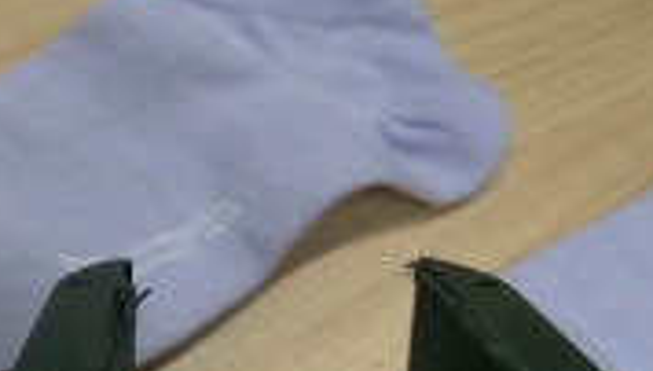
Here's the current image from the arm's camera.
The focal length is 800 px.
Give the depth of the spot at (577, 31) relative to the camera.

~241 mm

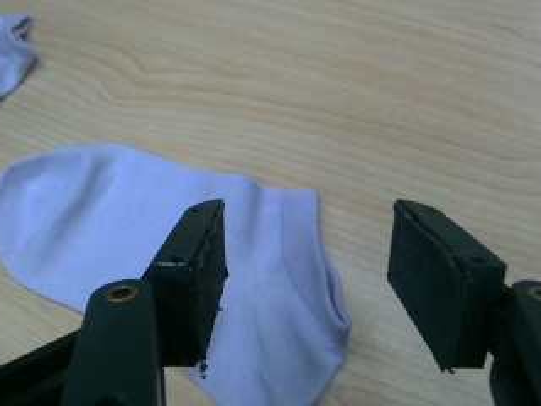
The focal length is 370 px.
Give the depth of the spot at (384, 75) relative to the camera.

~205 mm

